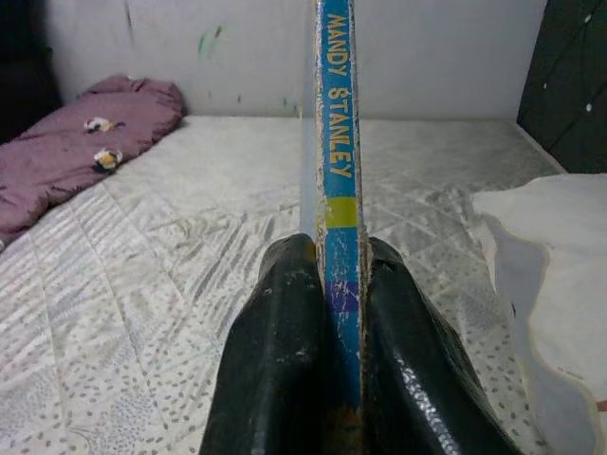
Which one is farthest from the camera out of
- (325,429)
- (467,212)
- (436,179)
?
(436,179)

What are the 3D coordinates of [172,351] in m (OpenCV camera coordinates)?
(-0.186, 0.174, 0.539)

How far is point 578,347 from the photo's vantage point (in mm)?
408

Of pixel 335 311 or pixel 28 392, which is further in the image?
pixel 28 392

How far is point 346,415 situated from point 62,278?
76.7 cm

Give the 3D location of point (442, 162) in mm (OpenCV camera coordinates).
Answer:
(373, -174, 1056)

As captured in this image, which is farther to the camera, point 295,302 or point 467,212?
point 467,212

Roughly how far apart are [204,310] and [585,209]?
57.1 centimetres

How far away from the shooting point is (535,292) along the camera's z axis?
0.491 metres

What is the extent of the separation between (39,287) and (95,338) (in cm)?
19.6

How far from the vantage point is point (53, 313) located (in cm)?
61.3

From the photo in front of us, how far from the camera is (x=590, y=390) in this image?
374mm

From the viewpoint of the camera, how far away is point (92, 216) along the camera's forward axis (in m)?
0.872

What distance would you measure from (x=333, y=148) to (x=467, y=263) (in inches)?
26.51

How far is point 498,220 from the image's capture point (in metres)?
0.634

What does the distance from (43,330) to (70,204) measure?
0.439 meters

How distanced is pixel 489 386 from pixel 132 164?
3.438 feet

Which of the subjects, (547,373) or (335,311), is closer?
(335,311)

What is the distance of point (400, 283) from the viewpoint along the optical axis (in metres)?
0.070

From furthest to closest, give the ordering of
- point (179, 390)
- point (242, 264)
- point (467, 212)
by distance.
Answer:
point (467, 212)
point (242, 264)
point (179, 390)

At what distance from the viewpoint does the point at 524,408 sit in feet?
1.512

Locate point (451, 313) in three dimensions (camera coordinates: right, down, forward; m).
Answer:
(0.223, 0.133, 0.591)

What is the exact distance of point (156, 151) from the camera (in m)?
1.210
